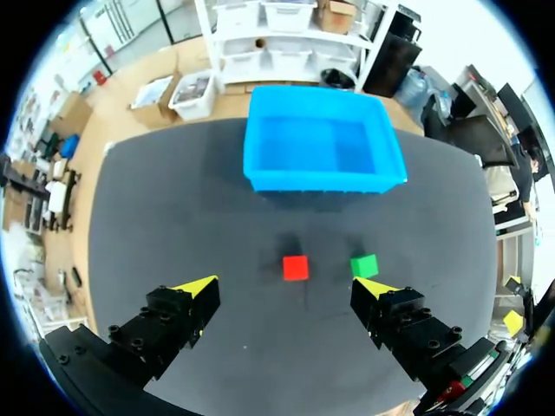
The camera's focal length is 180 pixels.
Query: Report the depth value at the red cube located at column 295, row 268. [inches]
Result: 9.0 inches
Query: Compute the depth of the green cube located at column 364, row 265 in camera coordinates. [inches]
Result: 9.2 inches
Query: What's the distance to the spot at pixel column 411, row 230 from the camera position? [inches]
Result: 10.9 inches
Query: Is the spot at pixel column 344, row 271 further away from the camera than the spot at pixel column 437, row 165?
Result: No
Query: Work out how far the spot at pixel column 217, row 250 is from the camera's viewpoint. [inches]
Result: 9.9 inches
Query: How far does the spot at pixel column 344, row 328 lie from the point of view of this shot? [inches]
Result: 9.3 inches
